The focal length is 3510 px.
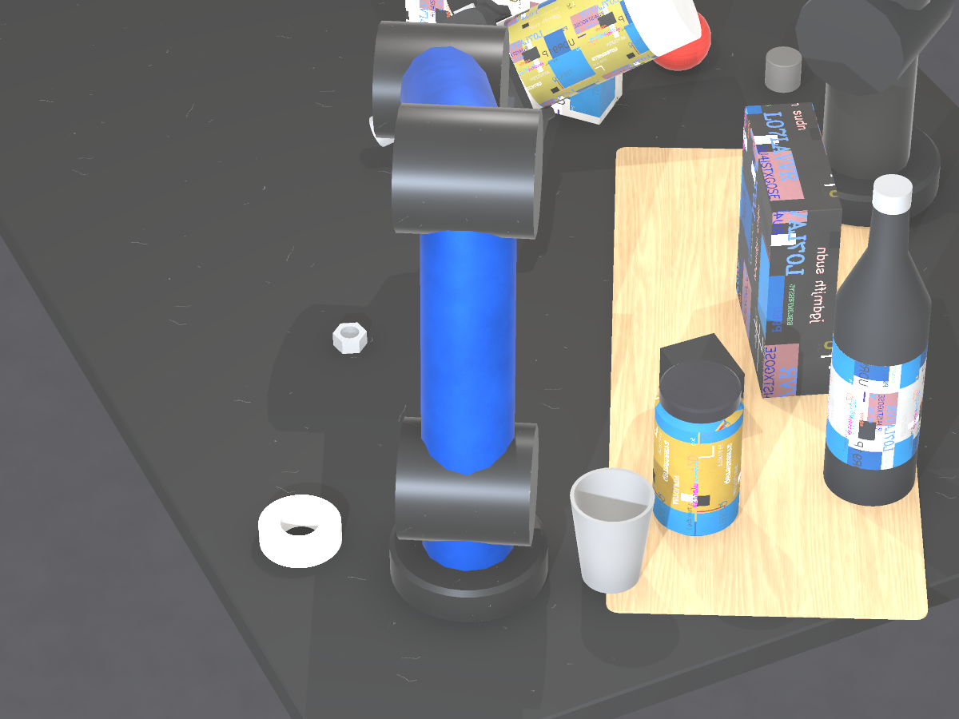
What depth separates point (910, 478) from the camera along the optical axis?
9.478 ft

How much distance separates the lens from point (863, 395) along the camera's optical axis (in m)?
2.81

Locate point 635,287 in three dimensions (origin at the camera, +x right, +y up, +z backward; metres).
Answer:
(0.138, 0.064, -3.111)

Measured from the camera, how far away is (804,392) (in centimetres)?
299.2

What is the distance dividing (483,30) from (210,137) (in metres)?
0.48

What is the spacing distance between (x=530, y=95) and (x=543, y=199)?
0.352 ft

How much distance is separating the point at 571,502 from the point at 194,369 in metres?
0.43

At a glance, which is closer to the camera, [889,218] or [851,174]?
[889,218]

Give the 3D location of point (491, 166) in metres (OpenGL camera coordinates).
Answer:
(0.009, 0.142, -2.577)

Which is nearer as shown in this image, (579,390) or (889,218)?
(889,218)

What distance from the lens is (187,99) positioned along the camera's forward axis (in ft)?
10.96

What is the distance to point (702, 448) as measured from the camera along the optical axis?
2792mm

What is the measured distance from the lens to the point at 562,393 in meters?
3.00

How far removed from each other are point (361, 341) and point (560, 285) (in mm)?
195

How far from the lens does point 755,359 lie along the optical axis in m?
3.02

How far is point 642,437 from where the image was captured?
2955mm

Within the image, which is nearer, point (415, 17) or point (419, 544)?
point (419, 544)
